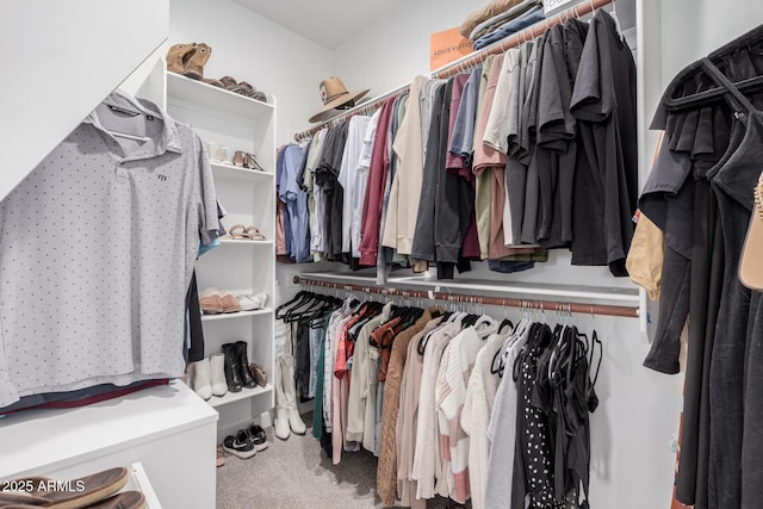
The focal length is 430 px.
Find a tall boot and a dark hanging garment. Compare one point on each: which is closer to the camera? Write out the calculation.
Tall boot: at (280, 403), depth ≈ 216.6 cm
Dark hanging garment: at (607, 146), depth ≈ 112.6 cm
Depths: 112.6 < 216.6
Closer: dark hanging garment
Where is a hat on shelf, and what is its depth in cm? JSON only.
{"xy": [335, 98], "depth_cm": 220.5}
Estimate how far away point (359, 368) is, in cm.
168.0
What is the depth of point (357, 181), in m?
1.731
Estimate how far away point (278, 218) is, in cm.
215.6
